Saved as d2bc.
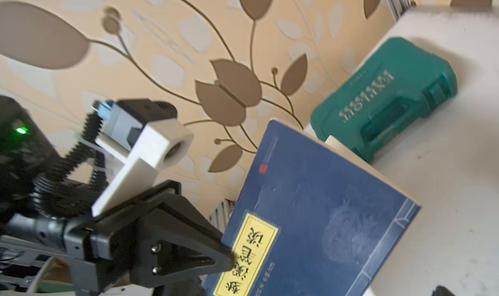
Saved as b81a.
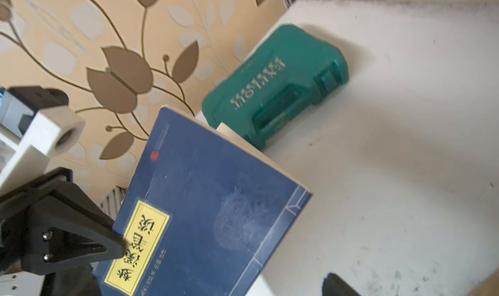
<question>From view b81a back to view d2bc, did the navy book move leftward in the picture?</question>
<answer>No</answer>
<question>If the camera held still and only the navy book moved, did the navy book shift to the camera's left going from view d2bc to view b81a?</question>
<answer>Yes</answer>
